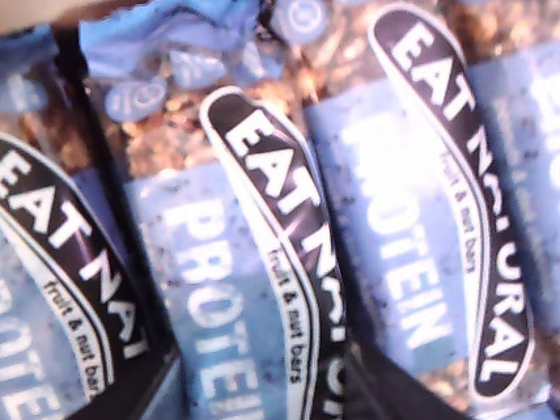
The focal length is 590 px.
- Camera-to-point at (x=251, y=244) range?
- 4.8 inches
- Camera-to-point at (x=11, y=21) range?
- 3.8 inches
- Camera-to-point at (x=326, y=216) range?
- 5.0 inches
- Camera-to-point at (x=237, y=387) range?
- 5.0 inches
- Camera-to-point at (x=391, y=262) range?
- 5.1 inches
